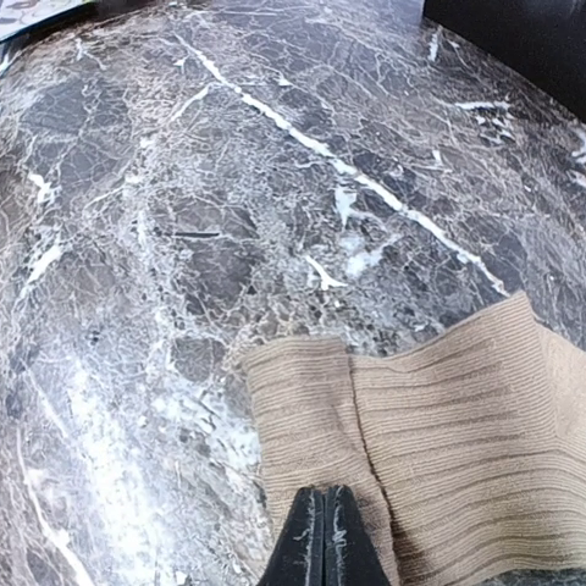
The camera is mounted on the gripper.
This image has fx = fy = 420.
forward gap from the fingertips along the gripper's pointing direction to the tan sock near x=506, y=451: 0.014 metres
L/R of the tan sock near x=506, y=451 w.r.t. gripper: right
